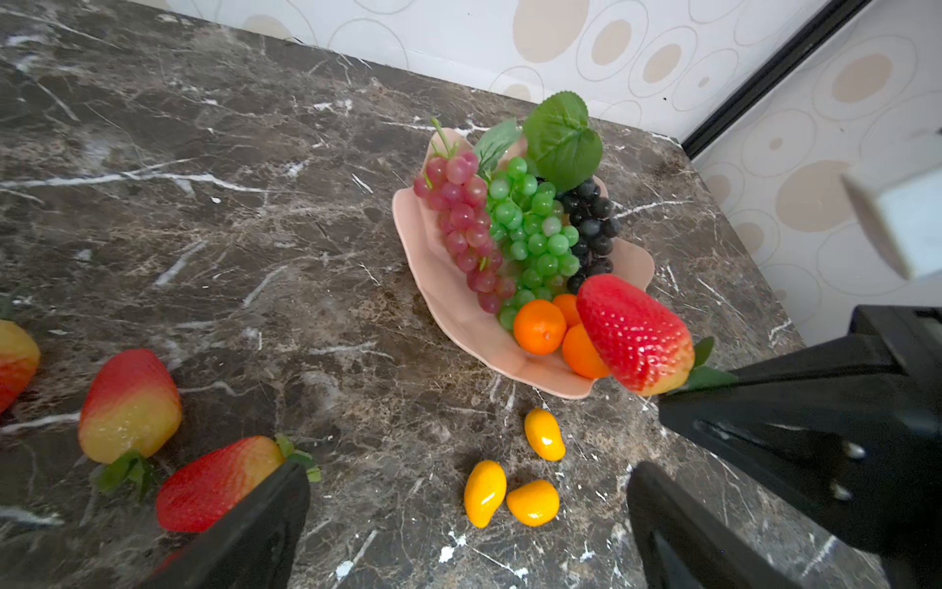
Ignoring how they appear in the image, which is smaller: the larger yellow fruit at column 485, row 489 or the red strawberry at column 639, row 336?
=> the larger yellow fruit
Which way across the photo must the pink fruit bowl at column 485, row 330 be dragged so that it reaches the red strawberry at column 639, row 336? Answer right or left.
=> right
Going by the image alone, is the red strawberry at column 639, row 336 on the right or the left of the larger yellow fruit at column 485, row 489?
=> right
The gripper's maximum opening is 2.2 centimetres. Is the orange fruit at column 541, row 322 narrow enough to go between the fingers?
=> no
